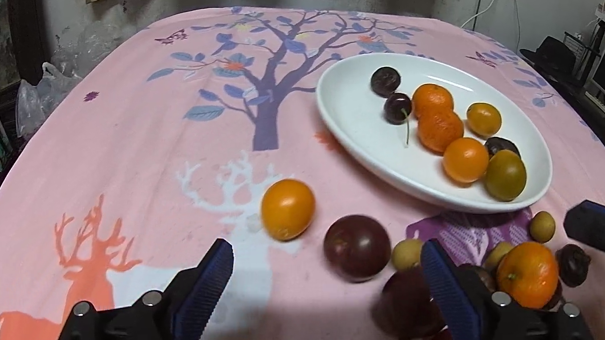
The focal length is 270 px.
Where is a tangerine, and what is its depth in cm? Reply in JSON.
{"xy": [527, 274], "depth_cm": 11.1}
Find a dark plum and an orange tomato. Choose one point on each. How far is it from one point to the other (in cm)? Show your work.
Dark plum: at (356, 247), depth ~ 14.2 cm
Orange tomato: at (287, 209), depth ~ 16.3 cm
Difference across the image ~ 4.3 cm
Depth difference = 16.3 - 14.2 = 2.1 cm
Distance = sqrt(difference across the image**2 + depth difference**2) = sqrt(4.3**2 + 2.1**2) = 4.8 cm
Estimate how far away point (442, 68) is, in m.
0.333
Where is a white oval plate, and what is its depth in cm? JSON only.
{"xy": [356, 127], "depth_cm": 25.6}
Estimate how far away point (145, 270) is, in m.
0.142
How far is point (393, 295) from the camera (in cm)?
12.5
